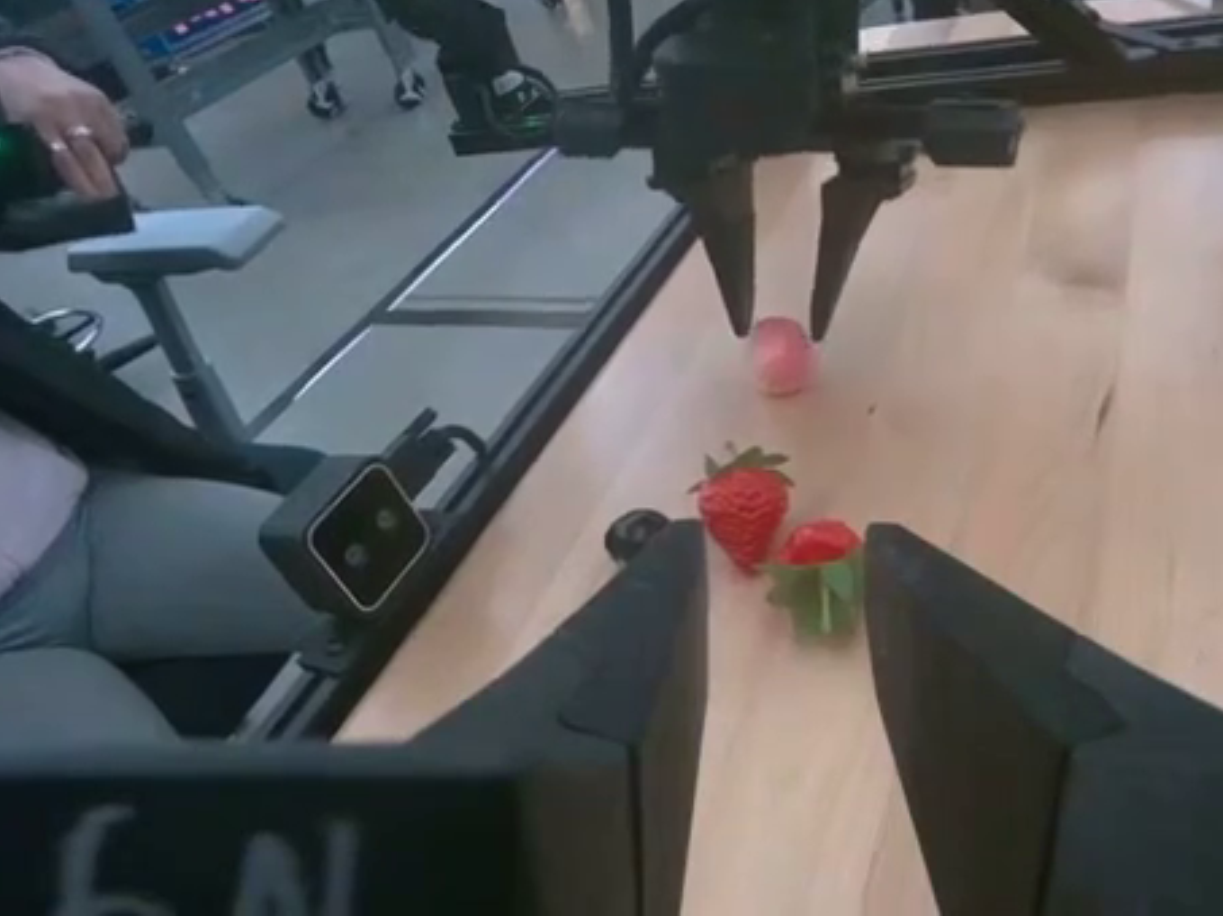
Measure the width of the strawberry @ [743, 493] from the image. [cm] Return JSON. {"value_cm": 3.3}
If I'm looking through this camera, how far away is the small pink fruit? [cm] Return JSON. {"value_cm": 37.9}
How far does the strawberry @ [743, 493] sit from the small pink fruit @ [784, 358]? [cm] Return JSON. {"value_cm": 9.5}
